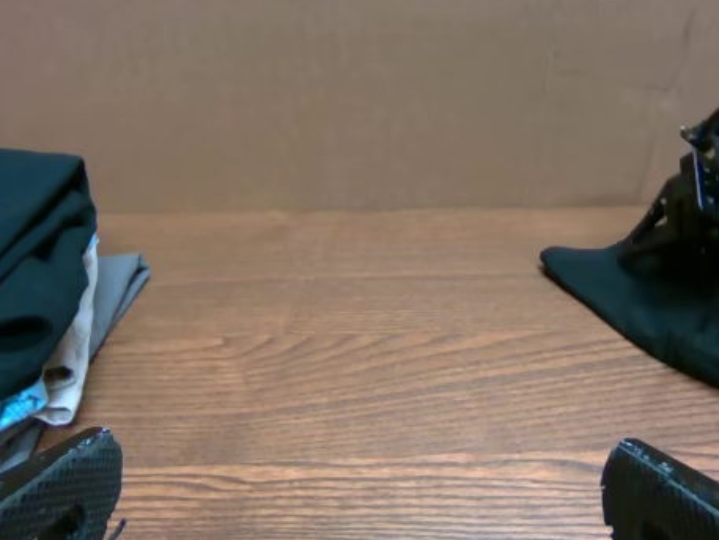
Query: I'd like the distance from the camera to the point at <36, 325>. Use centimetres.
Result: About 29 centimetres from the camera.
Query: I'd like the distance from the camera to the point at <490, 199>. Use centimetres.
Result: About 62 centimetres from the camera.
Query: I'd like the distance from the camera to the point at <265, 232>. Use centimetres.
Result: About 56 centimetres from the camera.
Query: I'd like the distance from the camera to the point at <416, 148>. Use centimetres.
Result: About 58 centimetres from the camera.
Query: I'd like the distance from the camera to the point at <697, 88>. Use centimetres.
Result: About 55 centimetres from the camera.
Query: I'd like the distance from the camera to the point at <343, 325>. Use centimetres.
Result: About 41 centimetres from the camera.
